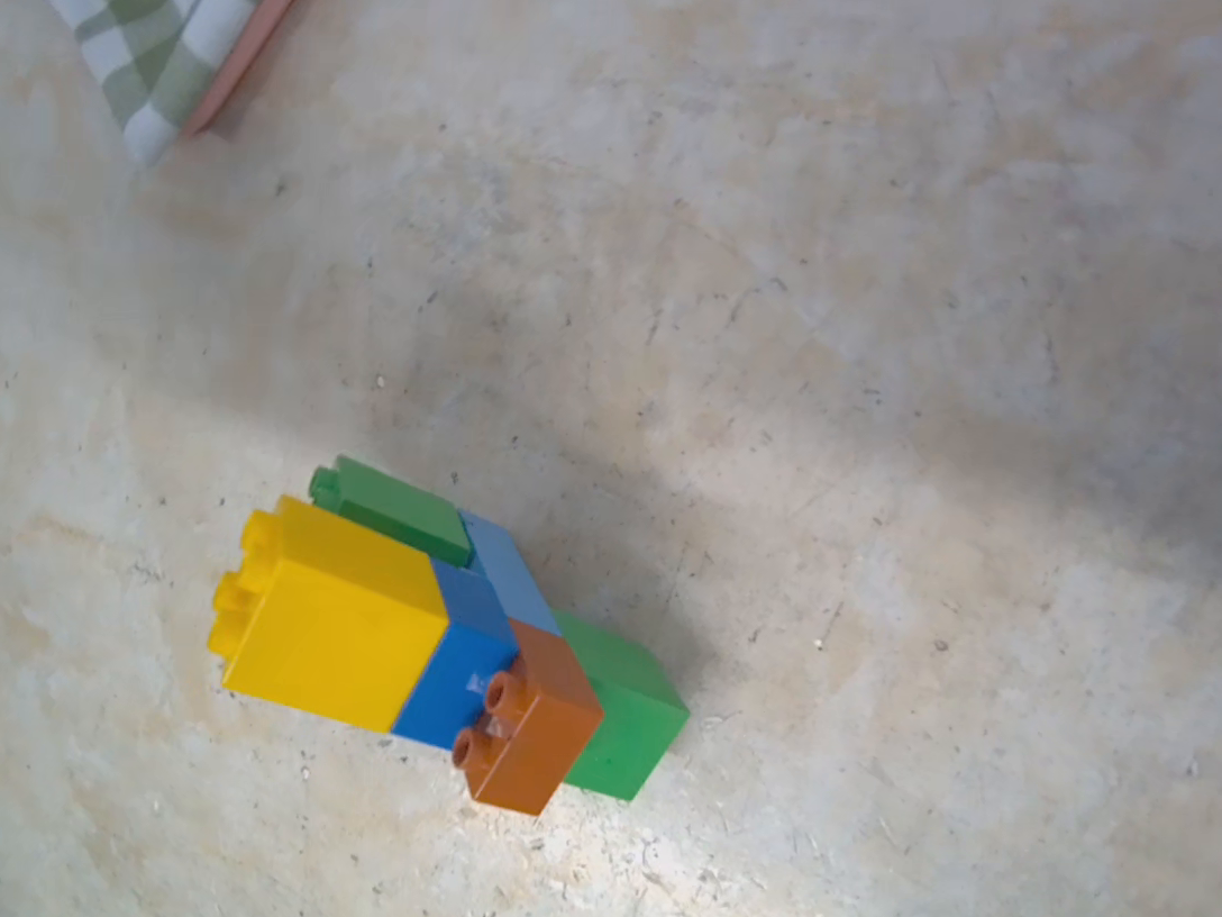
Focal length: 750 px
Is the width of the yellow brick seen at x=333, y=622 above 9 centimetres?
No.
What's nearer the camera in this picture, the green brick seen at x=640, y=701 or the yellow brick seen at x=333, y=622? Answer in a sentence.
The nearer one is the yellow brick.
